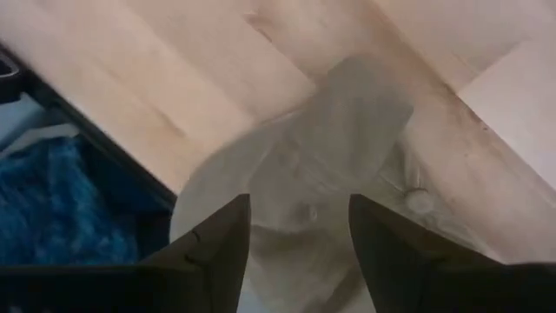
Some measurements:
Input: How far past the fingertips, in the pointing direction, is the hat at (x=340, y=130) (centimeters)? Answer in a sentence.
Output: Along the tool axis, the hat at (x=340, y=130) sits beyond the tool tip by 6.7 centimeters.
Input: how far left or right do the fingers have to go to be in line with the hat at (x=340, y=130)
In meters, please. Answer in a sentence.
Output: The side-to-side move that centers the gripper on the hat at (x=340, y=130) is 0.028 meters right.
